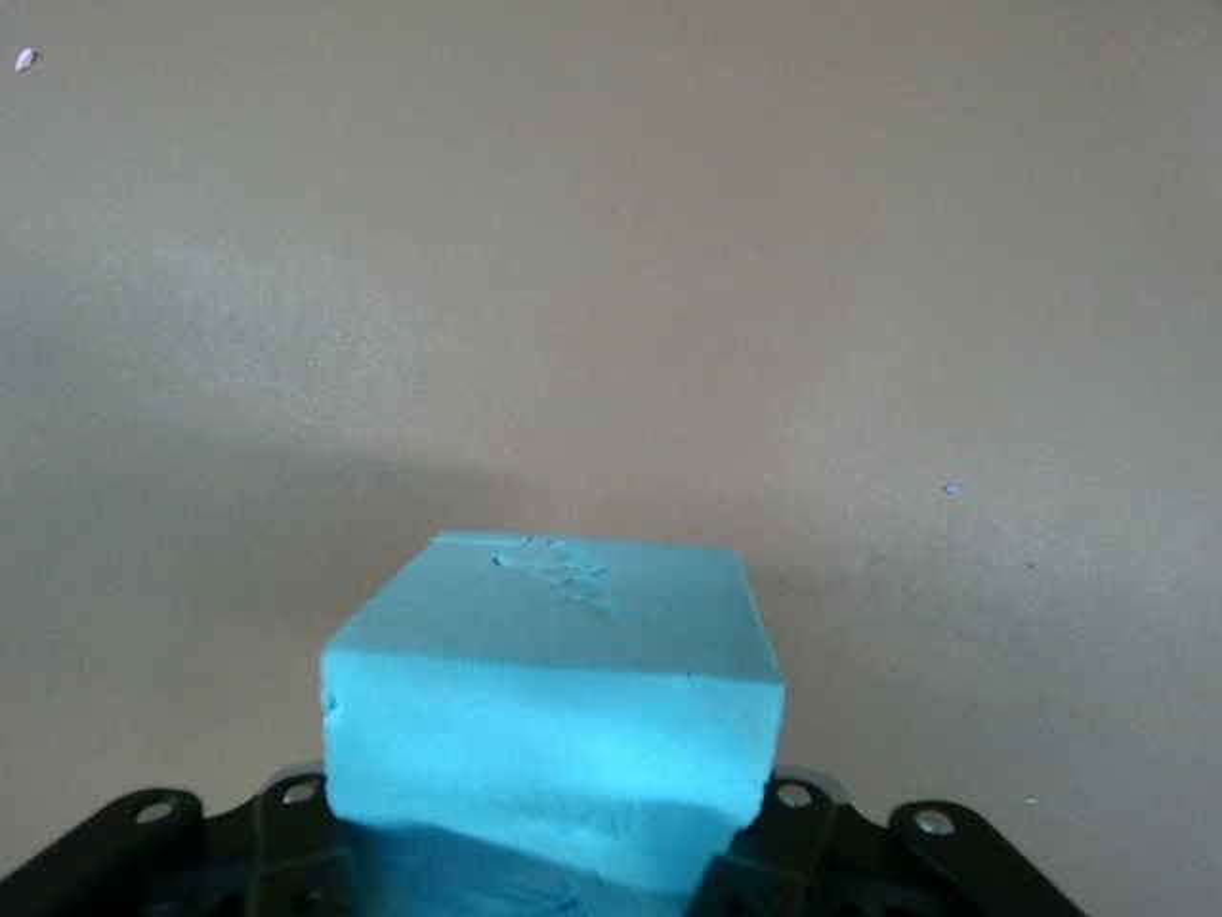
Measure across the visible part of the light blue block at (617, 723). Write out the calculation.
Actual span ≈ 6.2 cm
Edges: (325, 723), (779, 723)
Span in pixels = 779 - 325 = 454 px
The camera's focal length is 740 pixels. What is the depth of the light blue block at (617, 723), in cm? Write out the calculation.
Depth = focal length · actual span / span in pixels = 740 · 6.2 / 454 = 10.1 cm
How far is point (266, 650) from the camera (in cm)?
26.1
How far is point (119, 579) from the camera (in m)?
0.26
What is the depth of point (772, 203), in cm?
25.7
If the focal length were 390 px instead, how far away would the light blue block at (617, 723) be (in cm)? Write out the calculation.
Depth = focal length · actual span / span in pixels = 390 · 6.2 / 454 = 5.3 cm
